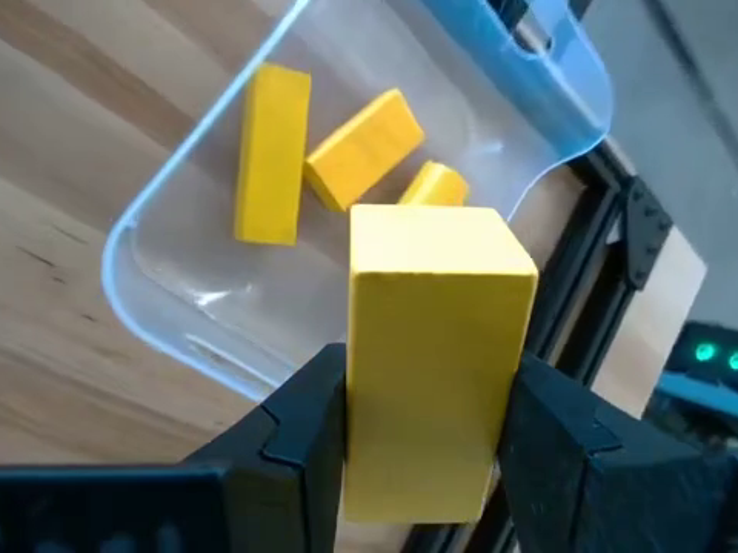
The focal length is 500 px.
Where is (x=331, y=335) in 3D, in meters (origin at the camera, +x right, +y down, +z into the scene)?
(-0.020, 0.032, 0.271)

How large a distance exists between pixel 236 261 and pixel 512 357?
18.0 centimetres

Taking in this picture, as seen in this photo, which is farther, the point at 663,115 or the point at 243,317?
the point at 663,115

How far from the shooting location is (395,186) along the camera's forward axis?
0.272m

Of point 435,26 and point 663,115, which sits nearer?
point 435,26

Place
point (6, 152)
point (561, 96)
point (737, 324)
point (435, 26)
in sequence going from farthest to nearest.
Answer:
point (737, 324) > point (435, 26) > point (561, 96) > point (6, 152)

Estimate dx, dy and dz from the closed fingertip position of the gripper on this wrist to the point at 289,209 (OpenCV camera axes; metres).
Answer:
(-0.046, -0.049, 0.115)

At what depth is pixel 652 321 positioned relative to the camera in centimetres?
41.5

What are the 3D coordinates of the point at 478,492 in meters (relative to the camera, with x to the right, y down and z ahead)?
(0.022, 0.043, 0.098)

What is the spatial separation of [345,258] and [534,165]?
0.146m

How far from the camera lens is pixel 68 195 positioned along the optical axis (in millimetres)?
200

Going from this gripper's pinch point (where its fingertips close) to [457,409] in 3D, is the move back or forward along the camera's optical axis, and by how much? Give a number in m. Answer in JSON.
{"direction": "back", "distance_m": 0.021}

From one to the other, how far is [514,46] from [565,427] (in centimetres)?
22.1

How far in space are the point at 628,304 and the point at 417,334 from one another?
0.338m

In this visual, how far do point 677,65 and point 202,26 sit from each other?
2.156 metres

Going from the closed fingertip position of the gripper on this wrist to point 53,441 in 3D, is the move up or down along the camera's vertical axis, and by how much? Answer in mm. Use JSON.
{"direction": "down", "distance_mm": 52}

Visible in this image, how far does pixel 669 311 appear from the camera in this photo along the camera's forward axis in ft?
1.397

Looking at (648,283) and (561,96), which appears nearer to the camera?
(561,96)

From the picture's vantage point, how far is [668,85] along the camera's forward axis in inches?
72.11

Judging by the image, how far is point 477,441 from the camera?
0.092m

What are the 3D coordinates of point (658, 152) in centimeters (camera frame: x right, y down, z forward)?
(108.6, -46.4, 185.6)

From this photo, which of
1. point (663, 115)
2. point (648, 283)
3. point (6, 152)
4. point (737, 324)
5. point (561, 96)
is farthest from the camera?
point (737, 324)

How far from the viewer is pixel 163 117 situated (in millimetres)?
213

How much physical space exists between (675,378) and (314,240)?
1309mm

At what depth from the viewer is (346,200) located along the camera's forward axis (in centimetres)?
23.6

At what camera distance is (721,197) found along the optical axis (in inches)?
83.90

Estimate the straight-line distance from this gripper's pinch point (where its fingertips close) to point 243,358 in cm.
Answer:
15.8
